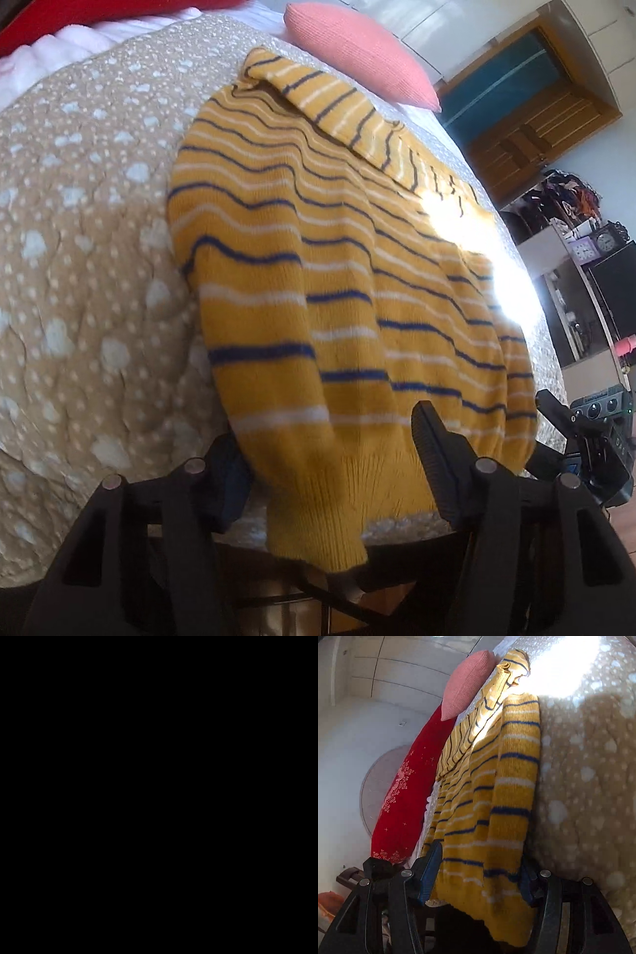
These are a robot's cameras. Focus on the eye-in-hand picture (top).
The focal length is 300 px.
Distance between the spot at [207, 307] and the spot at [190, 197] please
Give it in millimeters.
about 62 millimeters

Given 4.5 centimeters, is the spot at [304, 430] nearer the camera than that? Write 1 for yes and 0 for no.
0

